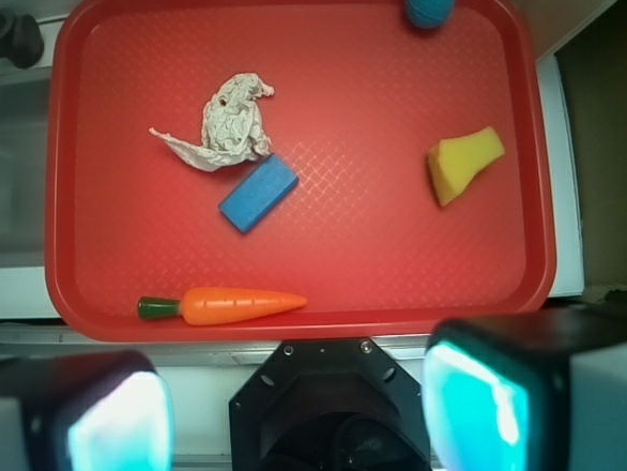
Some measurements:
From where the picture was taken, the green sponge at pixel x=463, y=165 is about 28.4 centimeters away.
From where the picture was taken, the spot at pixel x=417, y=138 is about 30.5 centimeters away.
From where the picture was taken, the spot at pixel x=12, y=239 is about 27.3 centimeters away.
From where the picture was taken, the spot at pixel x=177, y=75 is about 29.5 centimeters away.
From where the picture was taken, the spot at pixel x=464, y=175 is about 28.3 centimeters away.
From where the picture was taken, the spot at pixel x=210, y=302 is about 25.7 centimeters away.
